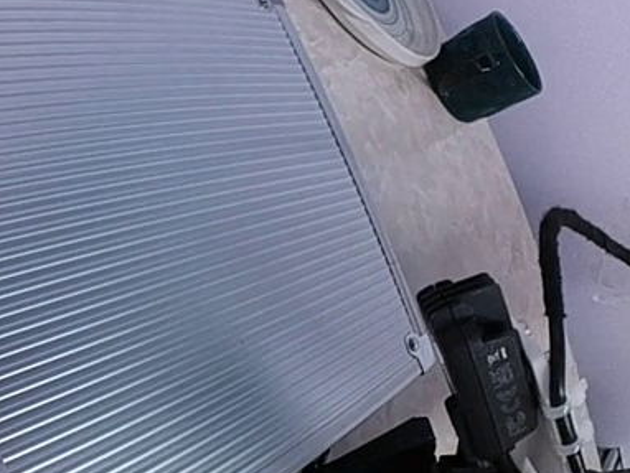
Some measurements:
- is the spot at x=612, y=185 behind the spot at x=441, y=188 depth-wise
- yes
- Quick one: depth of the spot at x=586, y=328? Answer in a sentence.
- Relative to the camera, the spot at x=586, y=328 sits at a depth of 66.4 cm.
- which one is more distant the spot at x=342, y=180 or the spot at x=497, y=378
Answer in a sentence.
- Between the spot at x=342, y=180 and the spot at x=497, y=378, the more distant from the lens is the spot at x=342, y=180.
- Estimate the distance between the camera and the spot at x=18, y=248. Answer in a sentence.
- The estimated depth of the spot at x=18, y=248 from the camera is 14.1 cm.
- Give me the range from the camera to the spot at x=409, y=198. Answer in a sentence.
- The estimated depth of the spot at x=409, y=198 from the camera is 43.1 cm.
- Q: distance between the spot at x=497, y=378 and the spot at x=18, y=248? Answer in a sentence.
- The real-world distance between the spot at x=497, y=378 and the spot at x=18, y=248 is approximately 13.7 cm.
